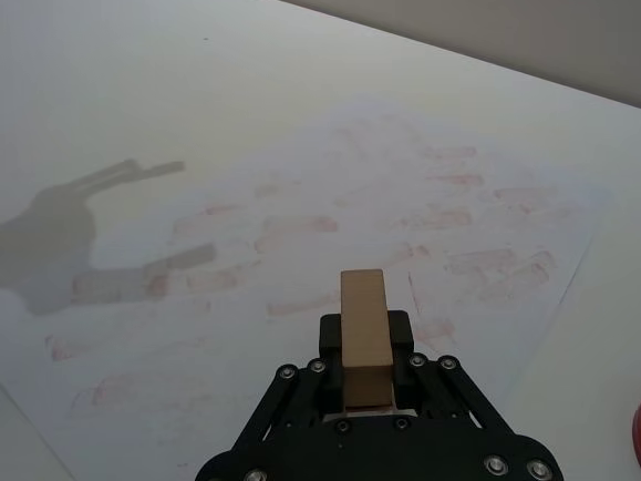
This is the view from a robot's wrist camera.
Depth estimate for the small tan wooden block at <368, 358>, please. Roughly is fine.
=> 16 cm.
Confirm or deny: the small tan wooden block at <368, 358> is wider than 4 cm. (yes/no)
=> No.
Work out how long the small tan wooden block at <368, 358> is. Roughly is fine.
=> 5 cm.
